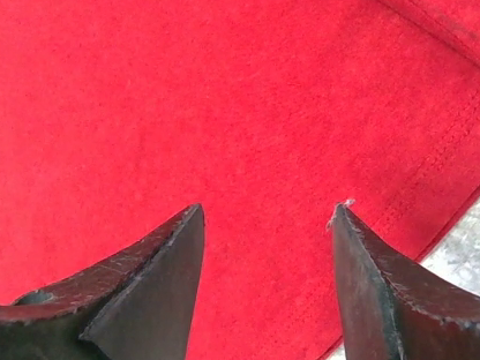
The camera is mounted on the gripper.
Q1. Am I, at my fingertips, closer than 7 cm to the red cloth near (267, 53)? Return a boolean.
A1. False

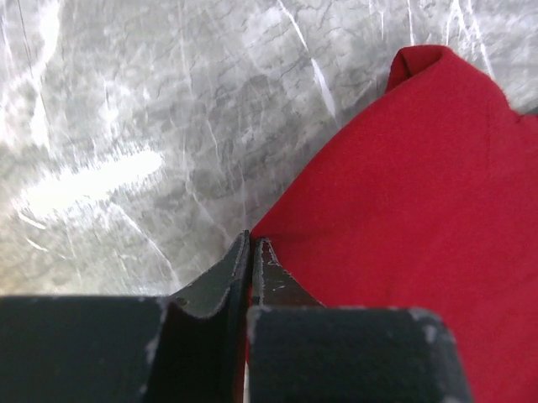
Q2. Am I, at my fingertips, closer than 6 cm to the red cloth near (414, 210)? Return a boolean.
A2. False

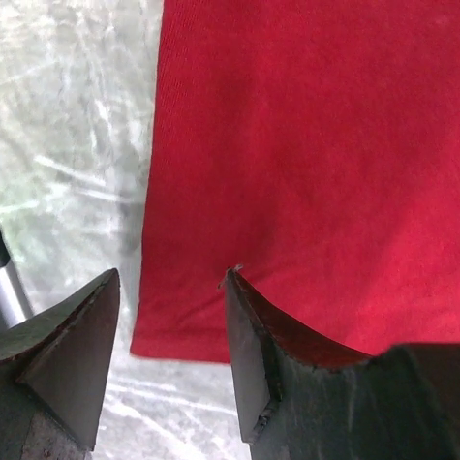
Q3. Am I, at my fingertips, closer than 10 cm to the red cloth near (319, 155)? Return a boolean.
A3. True

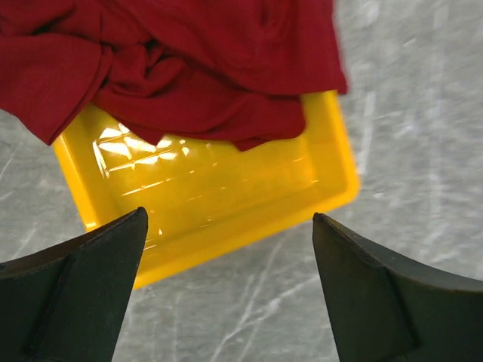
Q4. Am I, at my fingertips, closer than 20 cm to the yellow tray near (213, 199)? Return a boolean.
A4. True

